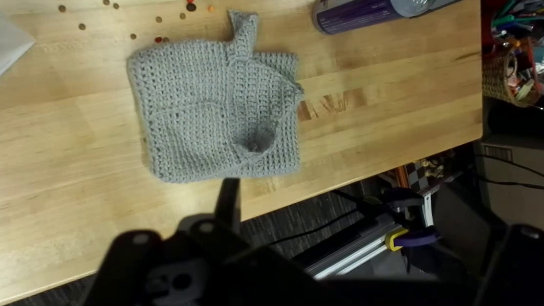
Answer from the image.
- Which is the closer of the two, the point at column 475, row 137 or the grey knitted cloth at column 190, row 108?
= grey knitted cloth at column 190, row 108
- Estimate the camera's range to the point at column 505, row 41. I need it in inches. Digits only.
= 34
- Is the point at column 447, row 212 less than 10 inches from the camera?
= Yes
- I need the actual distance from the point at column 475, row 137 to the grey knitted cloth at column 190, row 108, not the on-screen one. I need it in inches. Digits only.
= 19
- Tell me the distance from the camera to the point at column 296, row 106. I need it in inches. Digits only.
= 16
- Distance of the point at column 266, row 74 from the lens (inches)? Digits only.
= 16
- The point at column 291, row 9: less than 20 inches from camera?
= Yes
